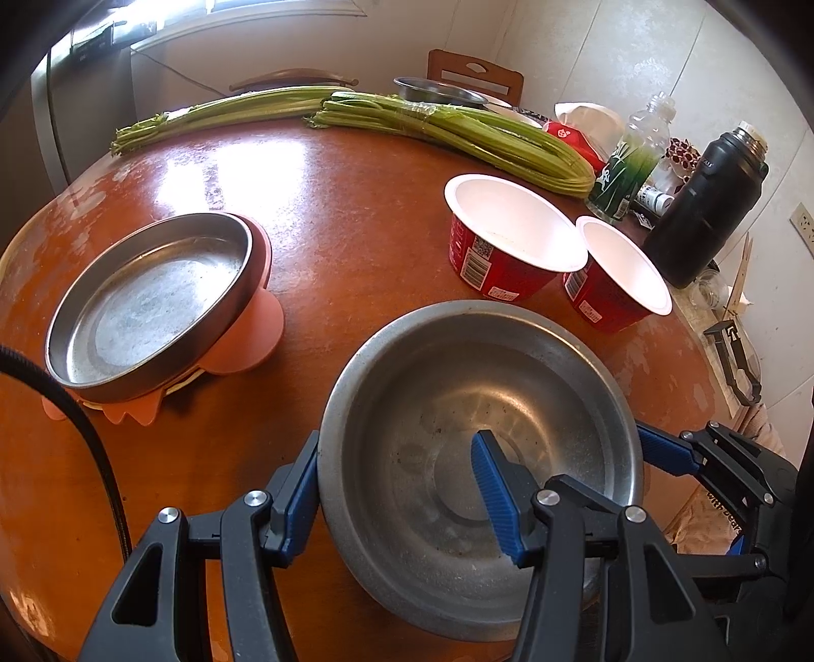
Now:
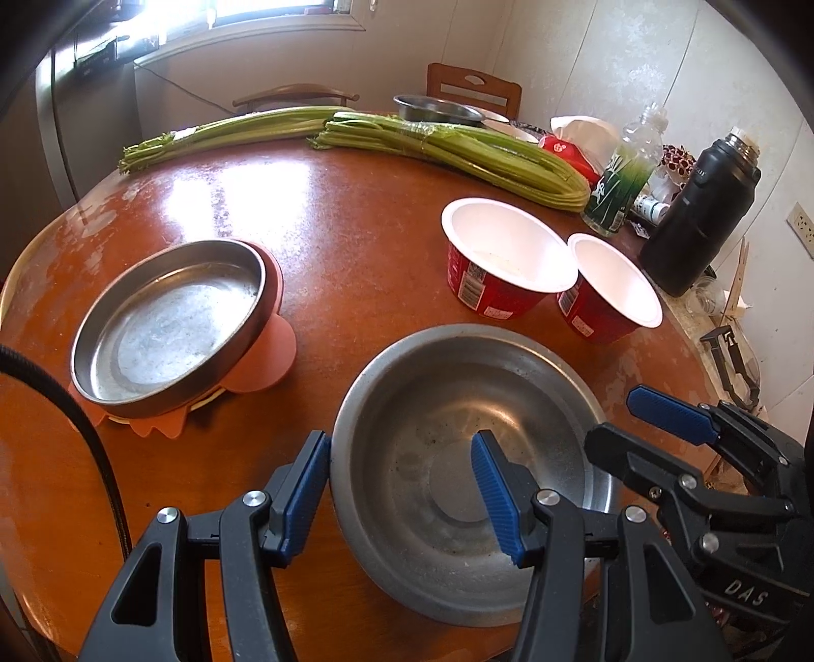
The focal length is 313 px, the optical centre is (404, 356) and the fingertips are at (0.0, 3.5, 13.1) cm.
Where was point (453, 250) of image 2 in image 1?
[457, 224]
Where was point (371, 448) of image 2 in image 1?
[367, 438]
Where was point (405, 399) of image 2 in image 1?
[405, 382]
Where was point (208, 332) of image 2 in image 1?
[189, 308]
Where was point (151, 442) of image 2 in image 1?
[125, 429]
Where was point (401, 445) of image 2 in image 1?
[403, 435]
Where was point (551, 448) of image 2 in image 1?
[567, 438]
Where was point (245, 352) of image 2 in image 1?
[227, 329]
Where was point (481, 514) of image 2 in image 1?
[484, 513]
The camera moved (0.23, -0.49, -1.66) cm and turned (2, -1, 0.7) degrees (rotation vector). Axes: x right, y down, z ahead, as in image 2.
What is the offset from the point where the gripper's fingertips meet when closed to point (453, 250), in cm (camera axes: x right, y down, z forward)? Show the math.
In image 1: (457, 224)
Lens distortion: too large to triangulate
Depth by eye ≈ 20.6 cm
Right of the camera ≈ 3.4 cm
Down from the camera ≈ -7.3 cm
Offset = (right, down, depth) − fingertips = (3.4, -7.3, 20.6) − (0.0, 3.5, 13.1) = (3.4, -10.8, 7.5) cm
If I closed now, would that point be between the fingertips? no
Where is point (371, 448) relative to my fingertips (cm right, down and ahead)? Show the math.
In image 1: (367, 438)
Lens distortion: small
With the camera's turn undone = (367, 438) rotated by (-2, 1, -0.7) degrees = (373, 450)
Shift in x = 373 − 371 = 2 px, too small to triangulate
Depth by eye ≈ 14.0 cm
Right of the camera ≈ -1.5 cm
Down from the camera ≈ 4.3 cm
Offset = (right, down, depth) − fingertips = (-1.5, 4.3, 14.0) − (0.0, 3.5, 13.1) = (-1.5, 0.8, 0.9) cm
If I closed now, would that point be between the fingertips? maybe
